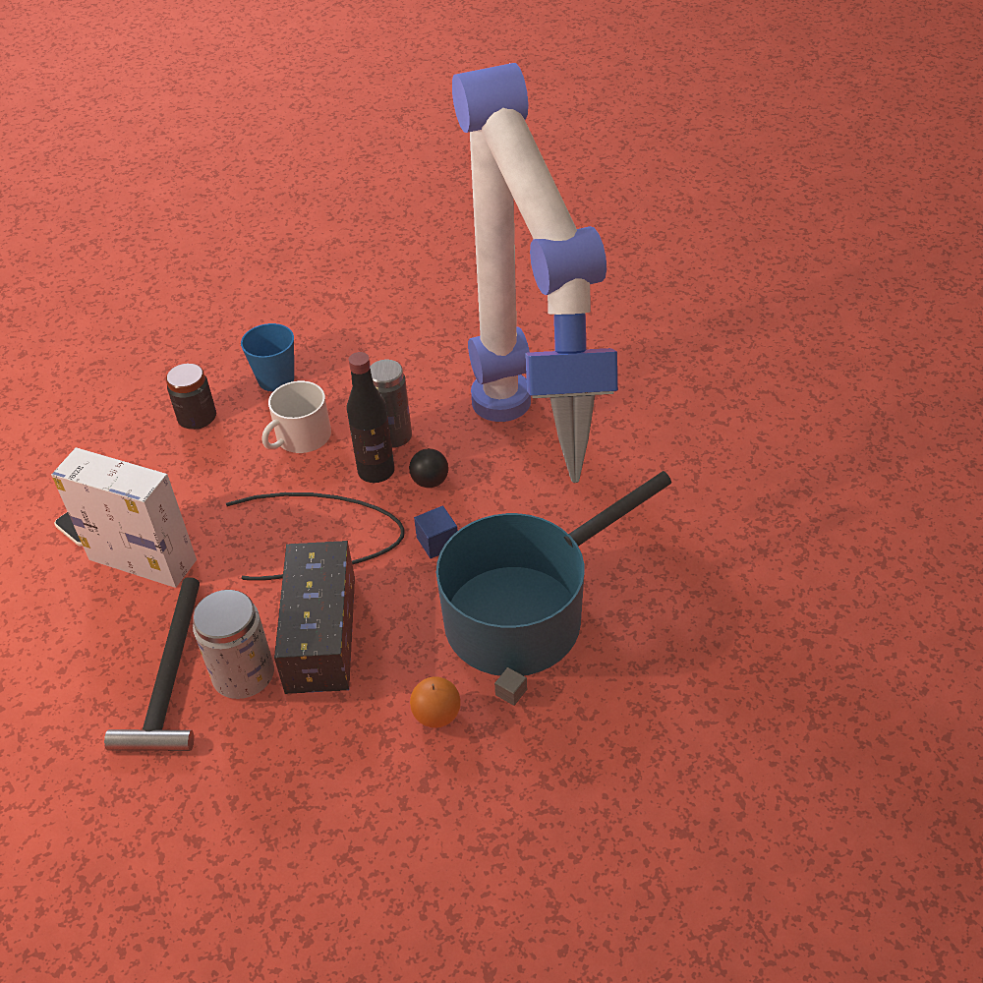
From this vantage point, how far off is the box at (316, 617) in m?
It's 1.57 m away.
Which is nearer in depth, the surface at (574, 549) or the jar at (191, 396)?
The surface at (574, 549) is in front.
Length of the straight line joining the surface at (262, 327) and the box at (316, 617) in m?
That's roughly 0.65 m.
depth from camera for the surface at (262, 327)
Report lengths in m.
The depth is 2.01 m.
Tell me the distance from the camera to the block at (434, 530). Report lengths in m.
Approximately 1.72 m.
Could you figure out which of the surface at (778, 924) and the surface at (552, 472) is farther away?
I think the surface at (552, 472).
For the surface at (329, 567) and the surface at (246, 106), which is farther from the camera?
That's the surface at (246, 106).
